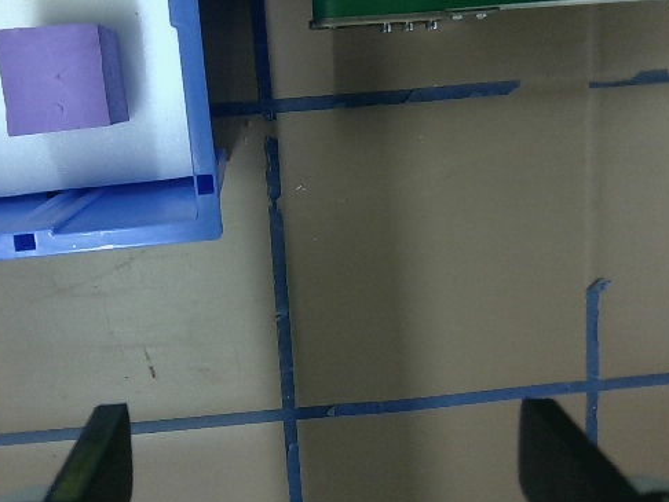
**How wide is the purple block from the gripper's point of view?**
~2.7 inches

